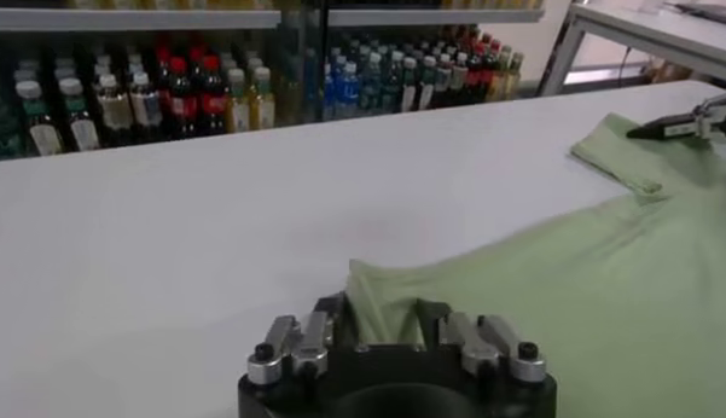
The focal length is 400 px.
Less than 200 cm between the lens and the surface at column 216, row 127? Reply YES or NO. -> YES
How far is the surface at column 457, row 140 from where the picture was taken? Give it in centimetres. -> I'd estimate 41.7 cm.
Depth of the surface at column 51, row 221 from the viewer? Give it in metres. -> 0.248 m or so.
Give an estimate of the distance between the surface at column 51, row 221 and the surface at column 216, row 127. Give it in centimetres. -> 86.7 cm or so.
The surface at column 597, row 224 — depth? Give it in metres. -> Depth: 0.328 m.
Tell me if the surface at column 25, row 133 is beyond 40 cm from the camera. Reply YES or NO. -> YES
